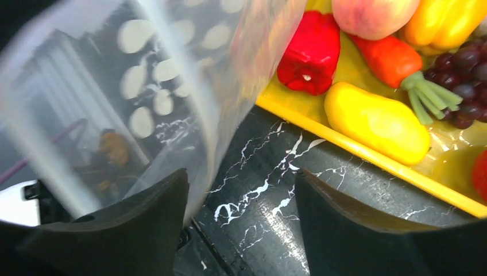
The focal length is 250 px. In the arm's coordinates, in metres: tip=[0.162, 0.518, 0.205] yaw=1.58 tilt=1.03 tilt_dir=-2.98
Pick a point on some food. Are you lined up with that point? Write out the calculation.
Food: pixel (369, 117)
Spot straight below the gripper: (275, 173)
Offset right in the picture: about 0.107 m
Offset up in the picture: about 0.056 m
Picture right, in the arm's axes = (cos(yaw), sin(yaw)) = (cos(1.58), sin(1.58)) = (-0.009, 1.000)
Picture up, in the arm's axes = (-sin(yaw), cos(yaw)) = (-1.000, -0.009)
Move = offset right * picture right + offset up * picture up = 0.107 * (-0.009, 1.000) + 0.056 * (-1.000, -0.009) = (-0.057, 0.106) m
Target = tip + move = (0.162, 0.518) + (-0.057, 0.106) = (0.105, 0.624) m
Length of the move = sqrt((-0.057)^2 + 0.106^2) = 0.120 m
Lined up (within 0.02 m)? 0.120 >= 0.02, so no
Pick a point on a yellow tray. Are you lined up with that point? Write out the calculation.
Yellow tray: pixel (441, 166)
Spot straight below the gripper: (275, 173)
Offset right in the picture: about 0.192 m
Offset up in the picture: about 0.005 m
Picture right, in the arm's axes = (cos(yaw), sin(yaw)) = (cos(1.58), sin(1.58)) = (-0.009, 1.000)
Picture up, in the arm's axes = (-sin(yaw), cos(yaw)) = (-1.000, -0.009)
Move = offset right * picture right + offset up * picture up = 0.192 * (-0.009, 1.000) + 0.005 * (-1.000, -0.009) = (-0.007, 0.192) m
Target = tip + move = (0.162, 0.518) + (-0.007, 0.192) = (0.155, 0.710) m
Length of the move = sqrt((-0.007)^2 + 0.192^2) = 0.192 m
Lined up (within 0.02 m)? 0.192 >= 0.02, so no
